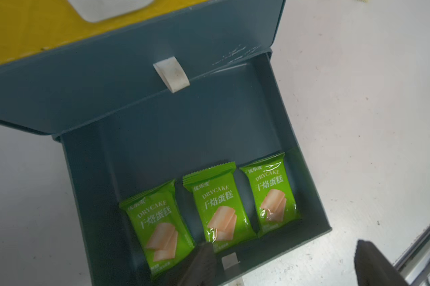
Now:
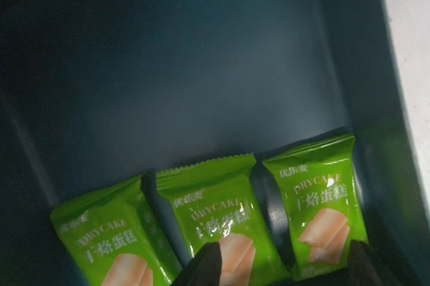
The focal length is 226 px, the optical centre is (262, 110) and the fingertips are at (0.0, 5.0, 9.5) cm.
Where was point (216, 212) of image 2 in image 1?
[216, 193]
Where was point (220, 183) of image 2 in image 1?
[218, 177]
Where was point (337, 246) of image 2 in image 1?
[281, 210]
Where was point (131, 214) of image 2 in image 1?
[169, 197]
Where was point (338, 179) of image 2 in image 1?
[278, 172]
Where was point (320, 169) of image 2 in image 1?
[268, 168]
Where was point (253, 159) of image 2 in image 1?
[235, 165]
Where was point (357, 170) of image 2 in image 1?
[288, 170]
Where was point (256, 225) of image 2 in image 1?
[237, 201]
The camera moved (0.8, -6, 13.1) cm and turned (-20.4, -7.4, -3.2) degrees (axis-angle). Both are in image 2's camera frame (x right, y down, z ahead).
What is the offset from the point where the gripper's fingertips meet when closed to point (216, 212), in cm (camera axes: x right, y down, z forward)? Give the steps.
In image 1: (216, 193)
Lens distortion: small
With the camera's turn undone = (216, 193) rotated by (20.4, 7.4, 3.2) degrees = (246, 107)
Shift in y = 107 − 212 = -105 px
Pixels from centre = 107 − 110 = -3 px
Depth = (focal length × move down − pixels from centre × move ahead) ÷ shift = (226 × (-6) − (-3) × 13.1) ÷ (-105) = (-1356 − (-39.3)) ÷ (-105) = -1316.7 ÷ (-105) = 12.5 cm
Right of the camera ≈ -2.6 cm
Down from the camera ≈ 5.3 cm
From the fingertips = (right, down, depth) − fingertips = (-2.6, 5.3, 12.5) − (0.0, 5.0, 9.5) = (-2.6, 0.3, 3.0) cm
Between the fingers? no
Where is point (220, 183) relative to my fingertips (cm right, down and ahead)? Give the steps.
In image 1: (218, 177)
Lens distortion: small
With the camera's turn undone = (218, 177) rotated by (20.4, 7.4, 3.2) degrees = (248, 93)
Shift in y = 93 − 183 = -90 px
Pixels from centre = 93 − 110 = -17 px
Depth = (focal length × move down − pixels from centre × move ahead) ÷ shift = (226 × (-6) − (-17) × 13.1) ÷ (-90) = (-1356 − (-222.7)) ÷ (-90) = -1133.3 ÷ (-90) = 12.6 cm
Right of the camera ≈ -2.4 cm
Down from the camera ≈ 3.9 cm
From the fingertips = (right, down, depth) − fingertips = (-2.4, 3.9, 12.6) − (0.0, 5.0, 9.5) = (-2.4, -1.1, 3.1) cm
Between the fingers? no
